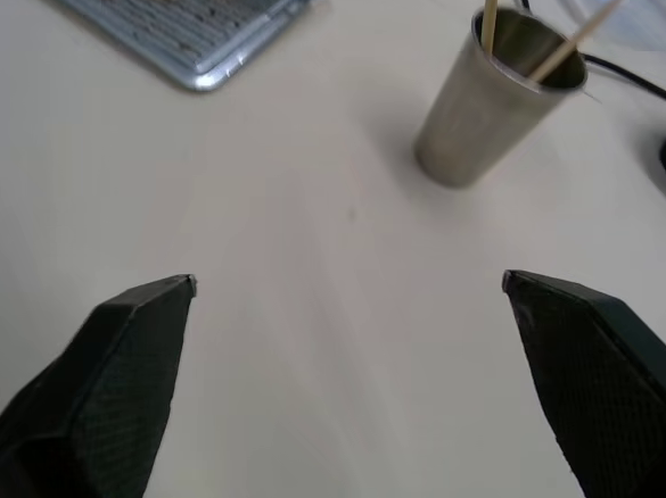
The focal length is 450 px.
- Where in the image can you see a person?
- I don't see a person.
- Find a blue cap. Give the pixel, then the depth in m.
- There isn't a blue cap in this view.
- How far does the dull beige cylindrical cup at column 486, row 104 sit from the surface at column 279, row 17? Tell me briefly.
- Best guess: 0.168 m.
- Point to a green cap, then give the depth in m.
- I don't see a green cap.
